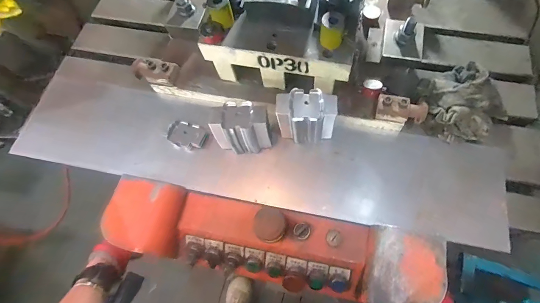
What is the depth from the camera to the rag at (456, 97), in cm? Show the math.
Edge pixels: (418, 101), (502, 101)
Real span parallel to the image plane ~ 17.0 cm
Apparent span = 502 - 418 = 84 px
Focal length ~ 300 px
Distance from the camera = focal length * real span / apparent span = 300 * 17.0 / 84 = 60.7 cm
